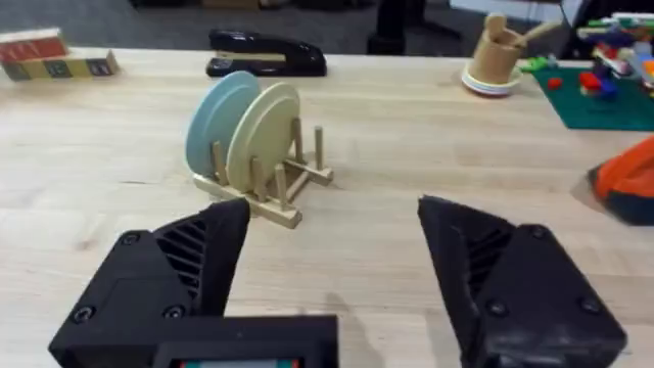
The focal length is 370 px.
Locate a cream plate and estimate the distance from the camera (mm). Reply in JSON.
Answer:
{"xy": [264, 131], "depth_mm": 335}

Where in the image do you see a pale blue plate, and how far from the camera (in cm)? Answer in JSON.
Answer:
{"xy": [217, 118], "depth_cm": 34.3}

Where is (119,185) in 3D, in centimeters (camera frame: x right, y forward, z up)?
(-23.4, 41.2, -0.8)

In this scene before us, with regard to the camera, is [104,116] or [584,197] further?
[104,116]

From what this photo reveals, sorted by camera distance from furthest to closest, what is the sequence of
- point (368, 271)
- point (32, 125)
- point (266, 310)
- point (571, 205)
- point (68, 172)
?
point (32, 125) > point (68, 172) > point (571, 205) > point (368, 271) > point (266, 310)

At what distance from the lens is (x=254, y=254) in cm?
35.0

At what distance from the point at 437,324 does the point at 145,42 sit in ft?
9.742

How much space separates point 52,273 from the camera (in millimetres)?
334

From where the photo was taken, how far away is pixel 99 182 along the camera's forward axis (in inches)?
16.31

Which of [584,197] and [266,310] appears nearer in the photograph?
[266,310]

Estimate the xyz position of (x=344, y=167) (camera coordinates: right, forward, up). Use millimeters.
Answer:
(15, 433, 13)

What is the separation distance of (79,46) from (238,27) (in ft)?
3.668

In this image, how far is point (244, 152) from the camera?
1.065 feet

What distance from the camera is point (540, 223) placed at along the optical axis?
376 mm

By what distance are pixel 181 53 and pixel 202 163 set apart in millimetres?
360

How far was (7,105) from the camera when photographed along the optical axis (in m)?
0.520

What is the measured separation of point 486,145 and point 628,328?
0.233m

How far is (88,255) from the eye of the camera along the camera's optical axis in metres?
0.348

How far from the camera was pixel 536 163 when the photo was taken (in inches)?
17.32
